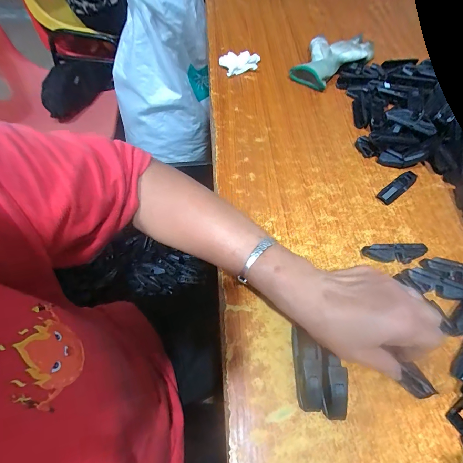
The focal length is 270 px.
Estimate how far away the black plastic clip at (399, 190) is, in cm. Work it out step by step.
Edges: (380, 201), (414, 173)
Actual size ≈ 6.1 cm
Size in the image = √((414 − 380)² + (201 − 173)²) = 44 px
Distance = focal length × actual size ÷ size in the image = 270 × 6.1 ÷ 44 = 37.4 cm
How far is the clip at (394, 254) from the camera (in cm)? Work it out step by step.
Edges: (360, 251), (427, 251)
Actual size ≈ 8.0 cm
Size in the image = 427 − 360 = 67 px
Distance = focal length × actual size ÷ size in the image = 270 × 8.0 ÷ 67 = 32.2 cm
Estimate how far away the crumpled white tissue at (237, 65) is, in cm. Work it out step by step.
Edges: (219, 65), (260, 56)
Actual size ≈ 7.8 cm
Size in the image = √((260 − 219)² + (65 − 56)²) = 42 px
Distance = focal length × actual size ÷ size in the image = 270 × 7.8 ÷ 42 = 50.1 cm
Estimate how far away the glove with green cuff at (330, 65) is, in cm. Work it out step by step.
Edges: (293, 81), (362, 35)
Actual size ≈ 15.8 cm
Size in the image = √((362 − 293)² + (81 − 35)²) = 83 px
Distance = focal length × actual size ÷ size in the image = 270 × 15.8 ÷ 83 = 51.4 cm
